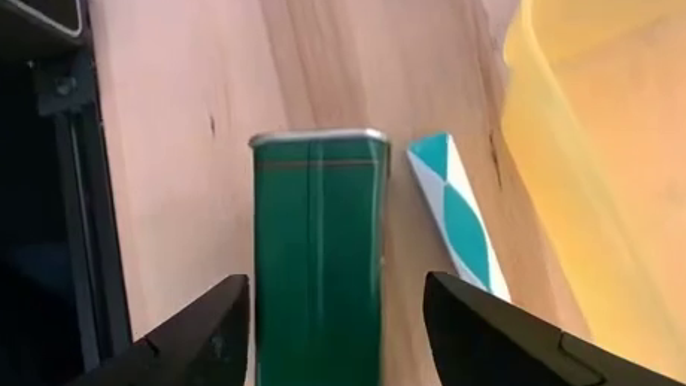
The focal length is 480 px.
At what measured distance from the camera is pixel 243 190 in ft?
0.548

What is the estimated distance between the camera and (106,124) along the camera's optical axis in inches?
6.96

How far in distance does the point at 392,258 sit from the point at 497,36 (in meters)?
0.079

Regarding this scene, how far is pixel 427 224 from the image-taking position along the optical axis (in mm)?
157

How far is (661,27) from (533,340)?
129 millimetres

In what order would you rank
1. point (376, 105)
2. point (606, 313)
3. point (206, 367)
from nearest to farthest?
point (206, 367)
point (606, 313)
point (376, 105)

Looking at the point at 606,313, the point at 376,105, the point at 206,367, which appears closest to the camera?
the point at 206,367

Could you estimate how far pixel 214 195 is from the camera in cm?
16.8

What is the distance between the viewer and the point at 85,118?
0.579 ft

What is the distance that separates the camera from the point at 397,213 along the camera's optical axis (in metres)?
0.158

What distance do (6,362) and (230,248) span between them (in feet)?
1.201

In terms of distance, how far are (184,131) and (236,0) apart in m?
0.051

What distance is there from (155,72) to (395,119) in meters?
0.090

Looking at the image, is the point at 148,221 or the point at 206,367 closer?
the point at 206,367

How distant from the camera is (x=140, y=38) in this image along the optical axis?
17.9cm

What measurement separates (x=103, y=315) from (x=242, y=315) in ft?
0.340

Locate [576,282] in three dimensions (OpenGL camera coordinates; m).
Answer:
(0.070, -0.027, -0.149)

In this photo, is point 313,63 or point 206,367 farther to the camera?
point 313,63

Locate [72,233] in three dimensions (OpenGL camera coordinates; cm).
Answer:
(-10.1, -1.5, -17.2)

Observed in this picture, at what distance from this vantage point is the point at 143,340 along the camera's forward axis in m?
0.070

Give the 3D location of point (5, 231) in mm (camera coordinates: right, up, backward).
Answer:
(-303, -34, -406)

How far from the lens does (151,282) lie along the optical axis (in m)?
0.167

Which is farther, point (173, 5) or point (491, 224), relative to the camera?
point (173, 5)
